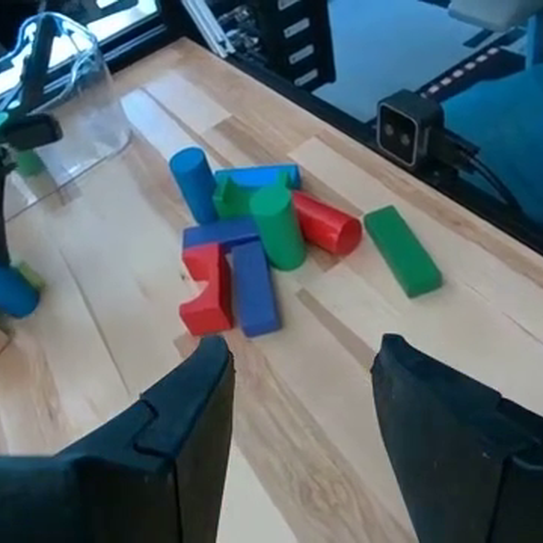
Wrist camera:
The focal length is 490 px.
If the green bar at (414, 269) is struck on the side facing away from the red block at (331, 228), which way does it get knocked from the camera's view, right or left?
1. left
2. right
1. left

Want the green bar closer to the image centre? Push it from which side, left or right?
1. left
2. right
2. right

